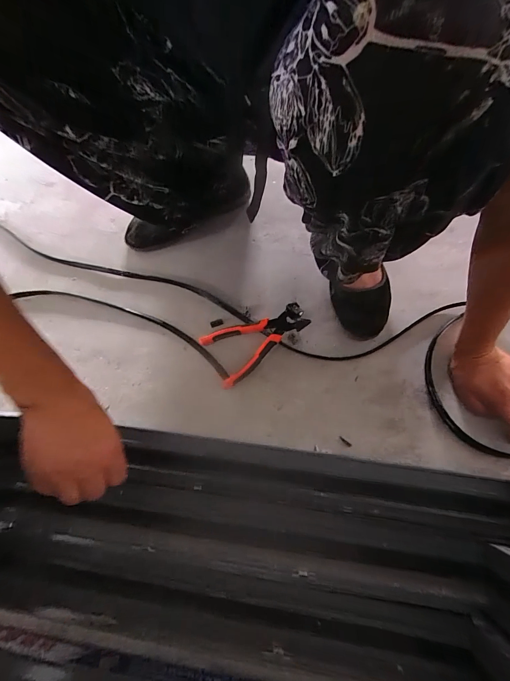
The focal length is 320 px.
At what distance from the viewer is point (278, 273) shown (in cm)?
57.3

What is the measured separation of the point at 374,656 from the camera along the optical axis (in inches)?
13.19

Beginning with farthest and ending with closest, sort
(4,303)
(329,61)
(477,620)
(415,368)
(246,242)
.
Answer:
(246,242), (415,368), (477,620), (4,303), (329,61)

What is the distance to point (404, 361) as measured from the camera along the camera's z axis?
1.636ft

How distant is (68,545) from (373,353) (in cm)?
48.5

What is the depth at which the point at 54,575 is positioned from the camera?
1.291ft

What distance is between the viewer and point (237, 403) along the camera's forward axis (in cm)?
48.7

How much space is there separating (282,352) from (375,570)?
29.5 cm

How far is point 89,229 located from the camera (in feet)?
2.064

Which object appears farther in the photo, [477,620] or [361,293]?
[361,293]

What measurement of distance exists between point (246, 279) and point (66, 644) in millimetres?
535

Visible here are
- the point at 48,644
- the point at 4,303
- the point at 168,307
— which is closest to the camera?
the point at 4,303

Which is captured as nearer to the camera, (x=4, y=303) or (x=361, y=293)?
(x=4, y=303)

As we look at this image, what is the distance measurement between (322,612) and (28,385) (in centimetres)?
38.1

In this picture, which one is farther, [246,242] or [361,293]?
[246,242]

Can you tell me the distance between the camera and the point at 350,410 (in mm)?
475

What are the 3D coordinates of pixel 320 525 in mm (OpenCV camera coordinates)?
(81, 229, 399)

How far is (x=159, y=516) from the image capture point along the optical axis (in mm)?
412

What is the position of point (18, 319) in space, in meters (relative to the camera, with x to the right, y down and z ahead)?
(-0.213, -0.019, 0.290)

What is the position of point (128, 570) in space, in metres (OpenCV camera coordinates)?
(-0.150, 0.272, 0.381)

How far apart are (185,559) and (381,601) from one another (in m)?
0.224

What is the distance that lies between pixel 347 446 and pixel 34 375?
388 millimetres

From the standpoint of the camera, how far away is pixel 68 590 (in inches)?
15.35
